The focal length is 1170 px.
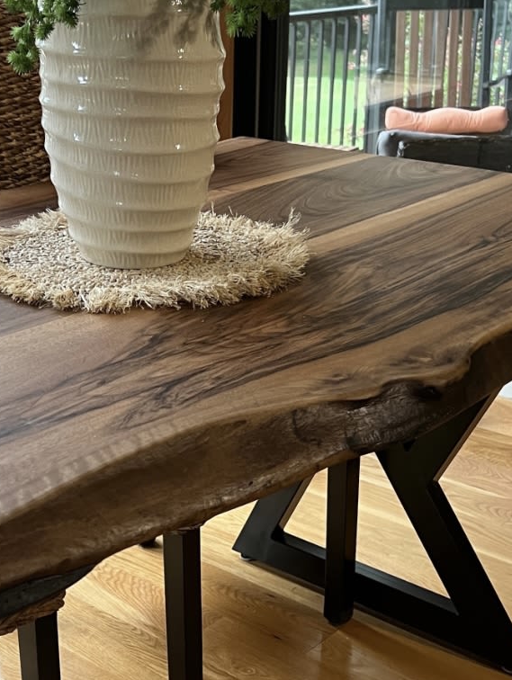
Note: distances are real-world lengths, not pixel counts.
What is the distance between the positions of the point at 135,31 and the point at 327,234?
16.9 inches

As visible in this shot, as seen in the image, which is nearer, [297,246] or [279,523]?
[297,246]

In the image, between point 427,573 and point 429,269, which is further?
point 427,573

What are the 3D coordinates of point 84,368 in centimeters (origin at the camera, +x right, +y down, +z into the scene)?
(-16, 3, 106)

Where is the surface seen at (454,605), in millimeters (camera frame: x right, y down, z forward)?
(326, 438, 1935)

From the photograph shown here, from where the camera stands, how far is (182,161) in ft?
4.21

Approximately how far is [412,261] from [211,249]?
0.24 m

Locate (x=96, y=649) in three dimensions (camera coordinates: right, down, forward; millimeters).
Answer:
(-264, 515, 1908)

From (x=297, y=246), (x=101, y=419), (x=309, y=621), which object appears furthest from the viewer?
(x=309, y=621)

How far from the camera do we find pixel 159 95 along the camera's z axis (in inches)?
48.8

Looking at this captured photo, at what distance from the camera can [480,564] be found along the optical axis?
6.27 ft

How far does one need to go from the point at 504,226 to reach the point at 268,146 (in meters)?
0.68

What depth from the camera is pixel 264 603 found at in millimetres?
2059

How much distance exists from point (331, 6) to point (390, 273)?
1.81 metres

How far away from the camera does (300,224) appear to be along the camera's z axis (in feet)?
5.20

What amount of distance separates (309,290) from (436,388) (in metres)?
0.30

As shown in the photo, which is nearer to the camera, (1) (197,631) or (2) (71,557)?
(2) (71,557)

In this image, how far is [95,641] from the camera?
1.93m

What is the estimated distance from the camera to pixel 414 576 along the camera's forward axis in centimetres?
217

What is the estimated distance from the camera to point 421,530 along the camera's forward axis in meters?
1.90

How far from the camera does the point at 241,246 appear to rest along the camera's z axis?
1421 mm

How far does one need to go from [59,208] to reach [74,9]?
0.34 metres

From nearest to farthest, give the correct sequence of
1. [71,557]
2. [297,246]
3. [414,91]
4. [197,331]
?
[71,557] < [197,331] < [297,246] < [414,91]
